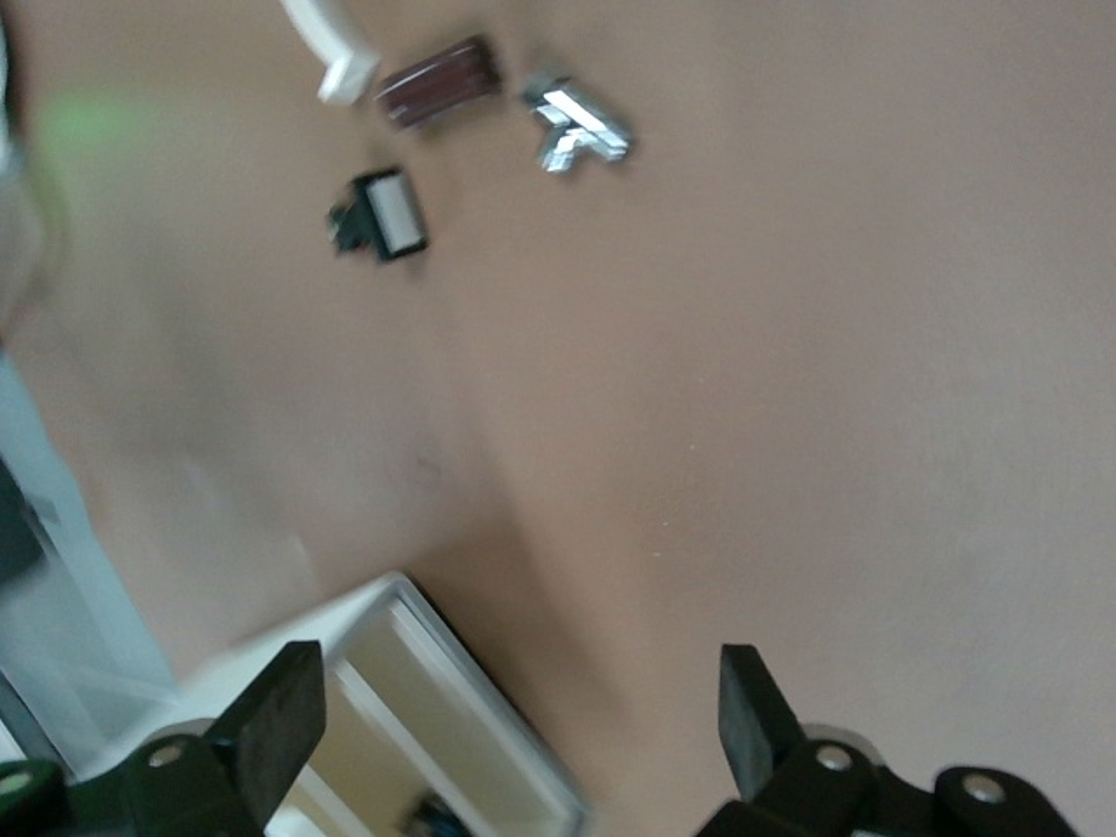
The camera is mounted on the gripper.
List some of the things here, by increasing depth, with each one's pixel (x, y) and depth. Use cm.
shiny metal connector: [576, 122]; 32.4 cm
dark brown block: [464, 72]; 33.3 cm
white plastic part: [325, 27]; 36.1 cm
black object: [381, 211]; 38.3 cm

